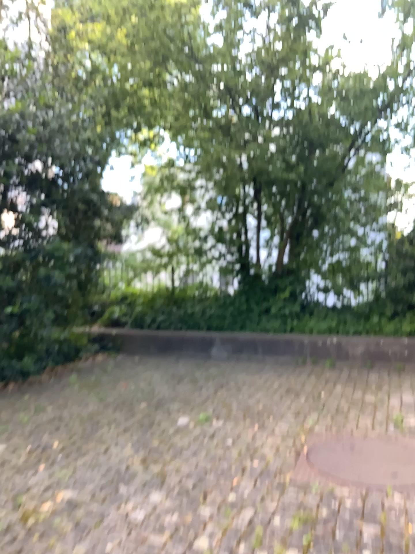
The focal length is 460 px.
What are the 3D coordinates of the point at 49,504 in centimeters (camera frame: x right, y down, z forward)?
(-83, 123, 245)

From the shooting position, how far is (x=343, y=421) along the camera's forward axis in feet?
12.1

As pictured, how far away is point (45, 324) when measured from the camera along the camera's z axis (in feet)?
14.9

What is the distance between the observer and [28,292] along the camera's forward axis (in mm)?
4551

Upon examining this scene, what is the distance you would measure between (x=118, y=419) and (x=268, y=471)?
4.58ft

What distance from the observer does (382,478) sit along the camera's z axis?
107 inches

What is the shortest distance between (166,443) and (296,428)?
101 cm

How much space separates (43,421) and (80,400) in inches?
21.6

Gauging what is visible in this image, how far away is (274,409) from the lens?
3992 millimetres

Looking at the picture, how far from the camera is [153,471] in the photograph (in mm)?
2826

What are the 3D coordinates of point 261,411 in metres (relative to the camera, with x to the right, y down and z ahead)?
(0.47, 1.19, 3.94)

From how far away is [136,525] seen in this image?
2236mm

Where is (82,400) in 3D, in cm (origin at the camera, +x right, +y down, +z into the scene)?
(-112, 117, 419)

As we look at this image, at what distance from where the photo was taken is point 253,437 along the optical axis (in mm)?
3387

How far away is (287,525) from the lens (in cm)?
222
